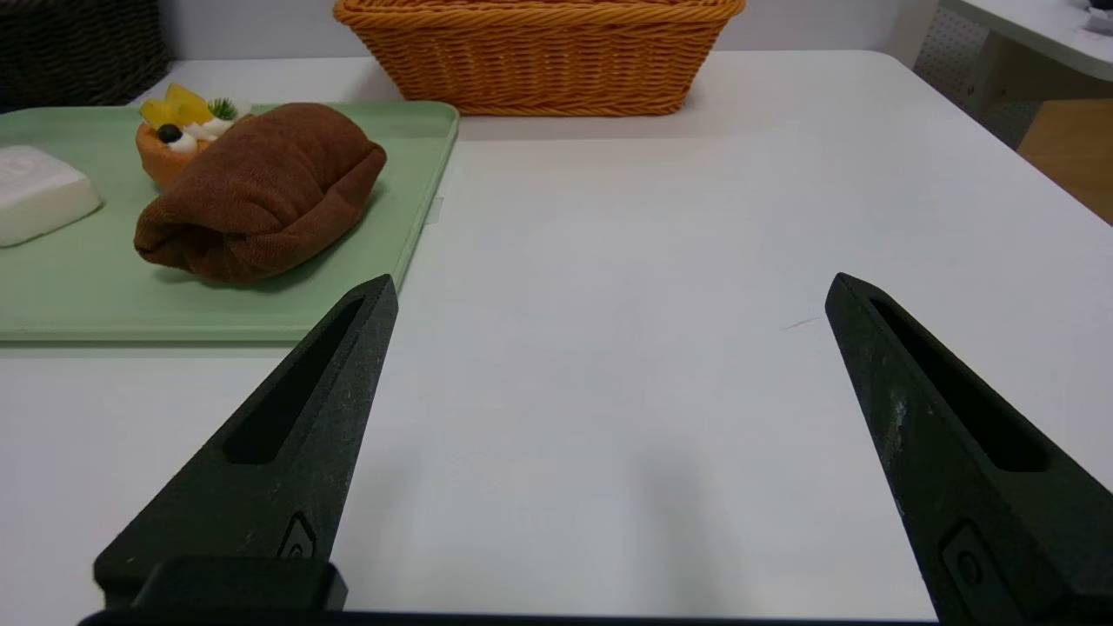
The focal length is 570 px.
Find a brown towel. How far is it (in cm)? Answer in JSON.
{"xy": [264, 201], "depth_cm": 26.0}
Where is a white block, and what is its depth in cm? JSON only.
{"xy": [48, 194], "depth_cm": 33.0}
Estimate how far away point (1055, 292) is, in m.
0.278
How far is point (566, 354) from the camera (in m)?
0.254
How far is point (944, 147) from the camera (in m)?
0.398
